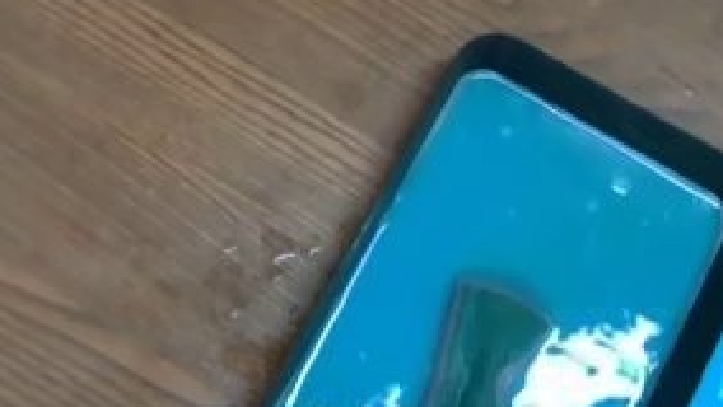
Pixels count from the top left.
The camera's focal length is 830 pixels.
Prompt: what is distance between the surface at (105, 133) and the surface at (166, 377)
A. 136 millimeters
B. 21 millimeters
C. 39 millimeters
D. 73 millimeters
Response: A

Prompt: I need to know: is the surface at (166, 377) over 900 millimeters from the camera?
A. Yes
B. No
Response: B

Prompt: What's the depth to the surface at (311, 281)?
A. 790 millimeters
B. 442 millimeters
Response: B

